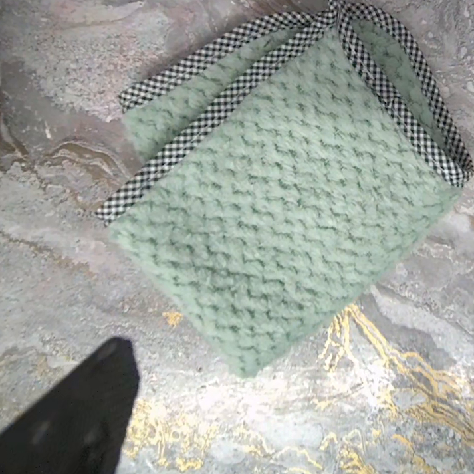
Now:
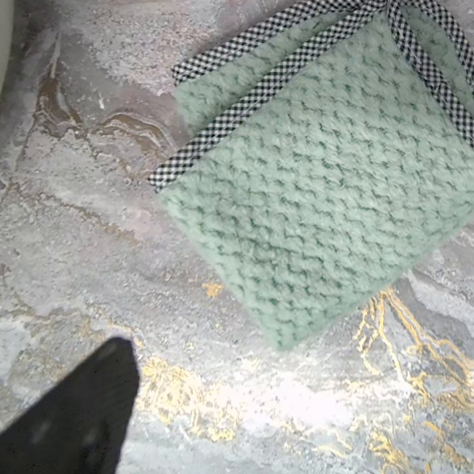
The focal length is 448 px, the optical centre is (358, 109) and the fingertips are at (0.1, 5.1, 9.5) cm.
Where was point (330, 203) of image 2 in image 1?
[289, 224]
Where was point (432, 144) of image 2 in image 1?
[388, 160]
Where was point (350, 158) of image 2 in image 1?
[306, 177]
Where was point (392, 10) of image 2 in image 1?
[343, 25]
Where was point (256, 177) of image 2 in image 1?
[211, 202]
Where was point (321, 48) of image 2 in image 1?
[272, 67]
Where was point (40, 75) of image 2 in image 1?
out of view
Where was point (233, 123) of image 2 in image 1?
[184, 149]
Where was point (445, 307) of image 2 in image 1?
[409, 320]
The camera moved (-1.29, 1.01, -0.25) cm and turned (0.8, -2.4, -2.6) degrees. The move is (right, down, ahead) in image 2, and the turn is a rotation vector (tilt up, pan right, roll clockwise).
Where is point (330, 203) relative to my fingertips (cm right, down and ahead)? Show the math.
Match in image 1: (289, 224)
Lens distortion: small
Without the rotation = (289, 224) rotated by (-0.8, 2.4, 2.6) degrees = (303, 227)
Parallax in x = 303 − 330 = -27 px
Pixels from centre = 303 − 358 = -55 px
Depth = (focal length × move right − pixels from centre × move ahead) / parallax = (448 × (-1.29) − (-55) × (-0.25)) / (-27) = (-577.92 − 13.75) / (-27) = -591.67 / (-27) = 21.9 cm
Right of the camera ≈ -1.3 cm
Down from the camera ≈ 4.3 cm
Offset = (right, down, depth) − fingertips = (-1.3, 4.3, 21.9) − (0.1, 5.1, 9.5) = (-1.4, -0.8, 12.4) cm
Between the fingers? no
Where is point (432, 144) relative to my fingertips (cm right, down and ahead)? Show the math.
Match in image 1: (388, 160)
Lens distortion: small
Without the rotation = (388, 160) rotated by (-0.8, 2.4, 2.6) degrees = (404, 168)
Parallax in x = 404 − 432 = -28 px
Pixels from centre = 404 − 358 = 46 px
Depth = (focal length × move right − pixels from centre × move ahead) / parallax = (448 × (-1.29) − 46 × (-0.25)) / (-28) = (-577.92 − (-11.5)) / (-28) = -566.42 / (-28) = 20.2 cm
Right of the camera = (x − centre x) × depth / focal length = (432 − 358) × 20.2 / 448 = 3.3 cm
Down from the camera = (y − centre y) × depth / focal length = (144 − 109) × 20.2 / 448 = 1.6 cm
Offset = (right, down, depth) − fingertips = (3.3, 1.6, 20.2) − (0.1, 5.1, 9.5) = (3.2, -3.5, 10.7) cm
Between the fingers? no
